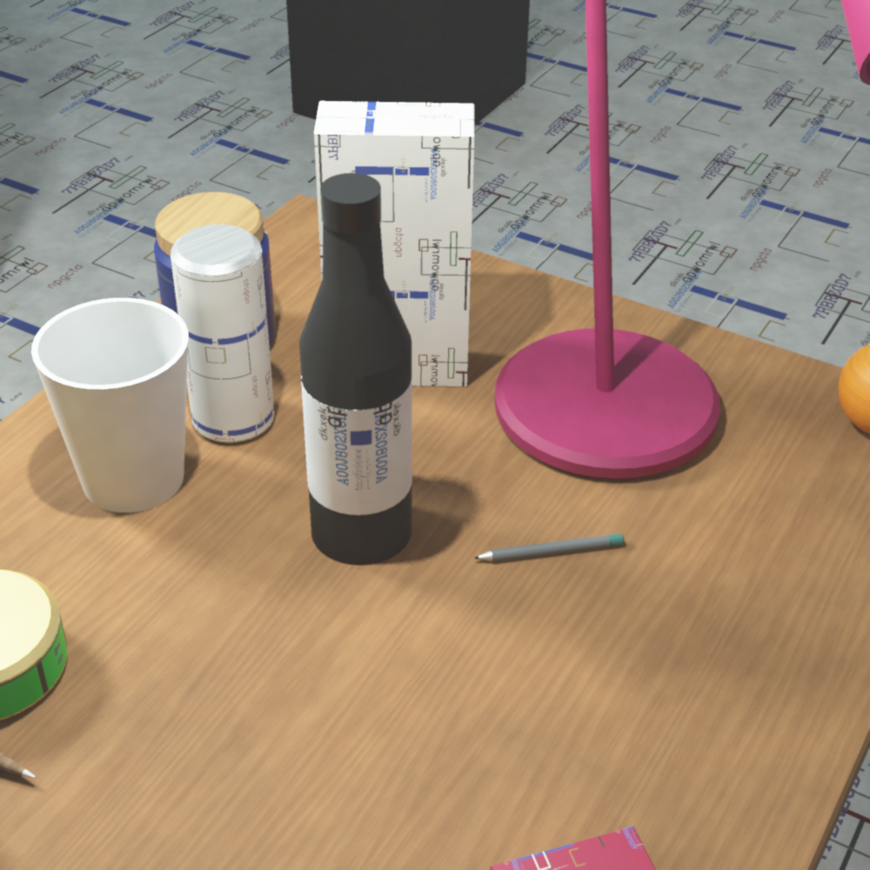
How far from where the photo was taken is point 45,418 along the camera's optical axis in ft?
3.039

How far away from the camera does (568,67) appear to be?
9.685 ft

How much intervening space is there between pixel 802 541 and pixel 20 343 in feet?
5.279

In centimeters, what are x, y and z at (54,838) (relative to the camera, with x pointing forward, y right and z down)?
(68.3, -18.2, 19.3)

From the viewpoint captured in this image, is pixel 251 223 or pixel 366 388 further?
pixel 251 223

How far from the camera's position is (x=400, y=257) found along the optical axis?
89.1cm

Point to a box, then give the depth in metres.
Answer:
[414, 215], 0.872 metres

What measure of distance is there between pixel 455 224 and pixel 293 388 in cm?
16.5

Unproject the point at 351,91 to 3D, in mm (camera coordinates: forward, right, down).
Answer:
(2675, -157, -643)

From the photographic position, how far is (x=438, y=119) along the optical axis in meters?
0.851

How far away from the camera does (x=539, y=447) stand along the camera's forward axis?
0.887 m

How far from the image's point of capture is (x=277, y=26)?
3093mm

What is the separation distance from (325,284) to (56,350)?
20.0 centimetres

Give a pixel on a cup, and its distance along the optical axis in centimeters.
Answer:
[123,418], 80.1 centimeters

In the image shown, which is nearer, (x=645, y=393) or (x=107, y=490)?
(x=107, y=490)

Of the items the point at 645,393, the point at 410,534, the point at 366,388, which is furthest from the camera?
the point at 645,393

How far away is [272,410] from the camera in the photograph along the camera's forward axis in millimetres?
917

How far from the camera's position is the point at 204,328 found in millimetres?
849

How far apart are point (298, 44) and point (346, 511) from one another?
6.696ft
